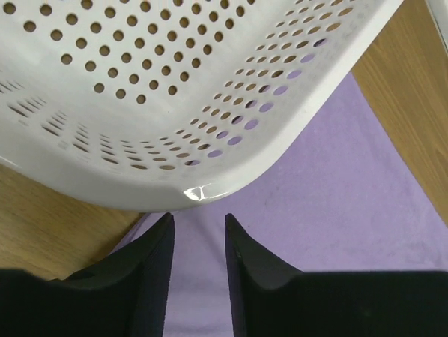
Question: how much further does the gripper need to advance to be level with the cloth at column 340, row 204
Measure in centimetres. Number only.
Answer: 7.9

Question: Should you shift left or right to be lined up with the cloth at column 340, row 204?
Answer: right

